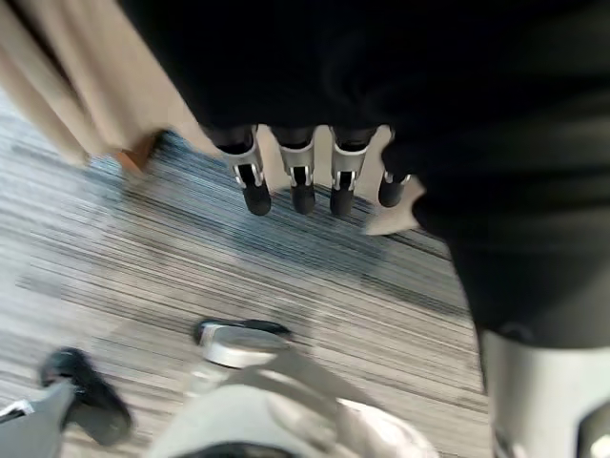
**Say the depth of the surface at x=342, y=429. Measure in metres.**
~0.195 meters.

**How far away from the viewer does the surface at x=457, y=243 sit? Measure in metres.**
~0.063 meters.

**Tell me which of the surface at x=114, y=167 and the surface at x=254, y=139 is more distant from the lens.**
The surface at x=114, y=167.

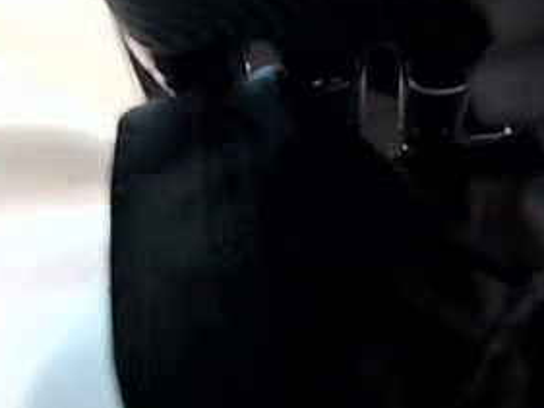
**Say the depth of the surface at x=543, y=294. Measure in metres.**
~0.065 meters.

**How far away from the viewer does the surface at x=115, y=260 sit? Measure in metres.**
~0.098 meters.

**Tell me which of the surface at x=173, y=37 and the surface at x=142, y=323 is more distant from the lens.**
The surface at x=142, y=323.

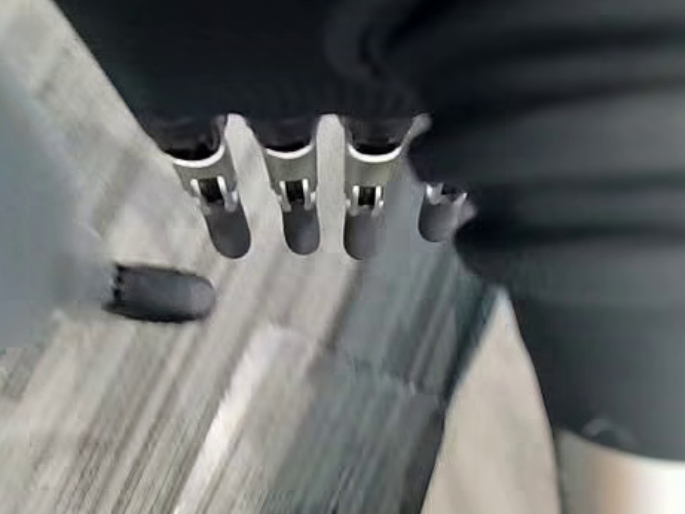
**Say the depth of the surface at x=272, y=159. Measure in metres.**
~0.140 meters.

**How far away from the viewer does the surface at x=629, y=6 sit? Measure in metres.**
~0.043 meters.

**Tell me which of the surface at x=170, y=501 and the surface at x=171, y=43 is more distant from the lens.**
The surface at x=170, y=501.

